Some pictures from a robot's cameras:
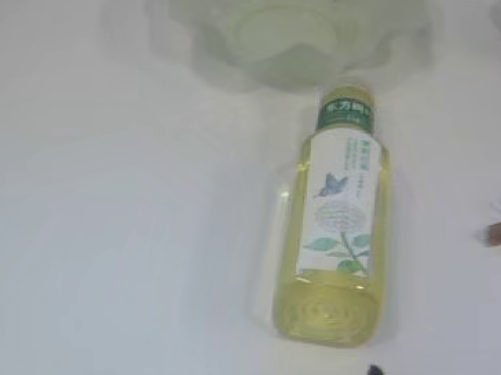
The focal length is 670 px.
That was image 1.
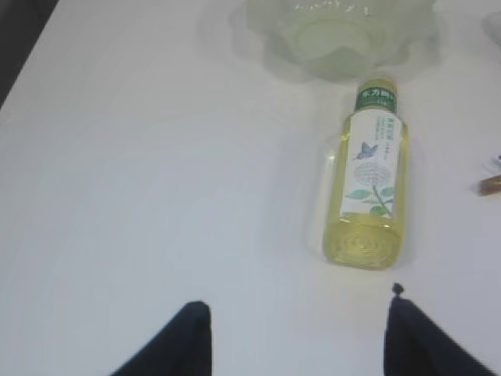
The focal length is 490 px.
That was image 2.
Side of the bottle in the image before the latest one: right.
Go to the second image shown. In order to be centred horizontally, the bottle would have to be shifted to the left.
